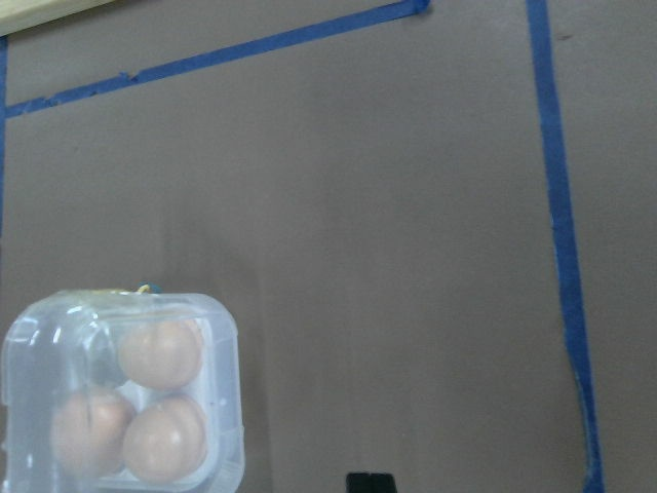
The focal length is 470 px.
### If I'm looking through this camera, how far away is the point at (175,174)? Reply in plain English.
Looks like 31.4 centimetres.

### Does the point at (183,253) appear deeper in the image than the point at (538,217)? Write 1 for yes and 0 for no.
1

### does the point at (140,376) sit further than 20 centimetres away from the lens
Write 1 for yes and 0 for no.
1

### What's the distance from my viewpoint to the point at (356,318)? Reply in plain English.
Somewhere near 26.4 centimetres.

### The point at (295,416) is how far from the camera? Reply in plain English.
It's about 26.9 centimetres away.

